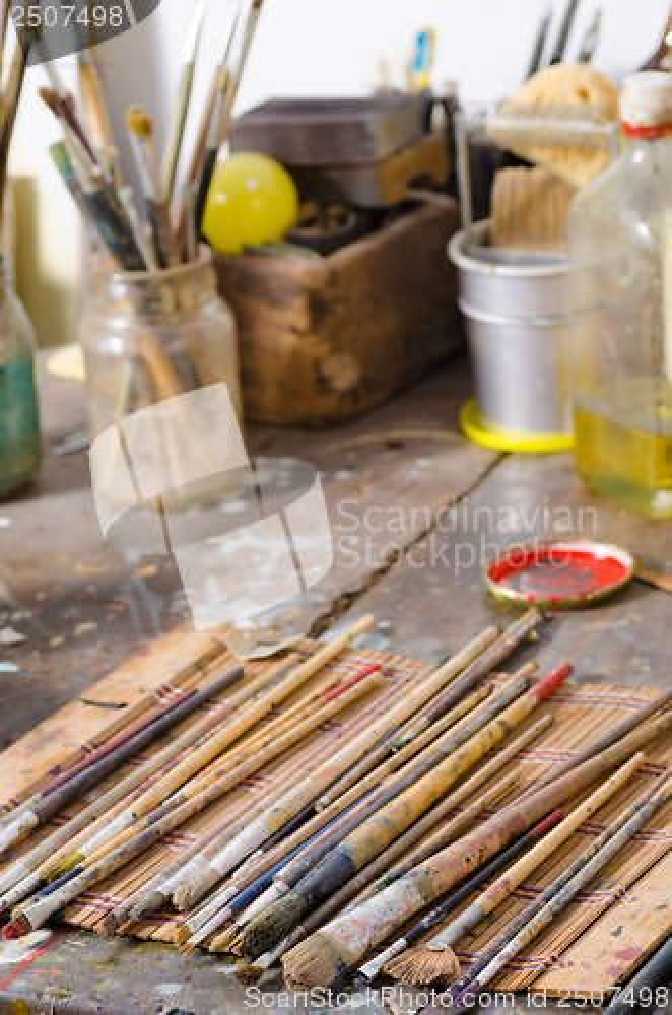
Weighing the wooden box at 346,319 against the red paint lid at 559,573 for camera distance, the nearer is the red paint lid.
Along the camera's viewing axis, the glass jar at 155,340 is 1.29 meters out.
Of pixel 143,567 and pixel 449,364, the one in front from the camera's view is pixel 143,567.
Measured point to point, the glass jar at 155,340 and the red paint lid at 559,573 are 0.28 meters apart.
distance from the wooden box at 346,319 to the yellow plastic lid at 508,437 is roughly 0.13 meters
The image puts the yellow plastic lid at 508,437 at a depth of 1.35 meters.
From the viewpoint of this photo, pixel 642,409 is 1.26 meters away.
